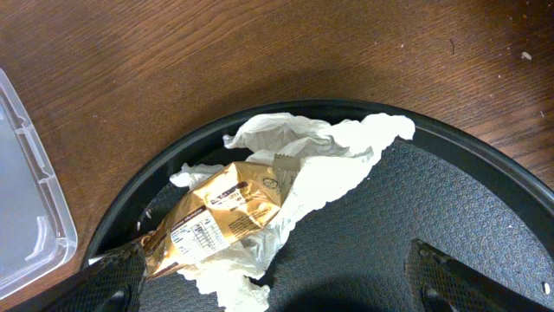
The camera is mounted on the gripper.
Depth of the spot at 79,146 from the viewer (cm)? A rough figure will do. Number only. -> 23
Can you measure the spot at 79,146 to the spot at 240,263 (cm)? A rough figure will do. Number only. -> 17
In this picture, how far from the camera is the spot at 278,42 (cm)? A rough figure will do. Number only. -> 20
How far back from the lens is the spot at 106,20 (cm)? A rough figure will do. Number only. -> 23
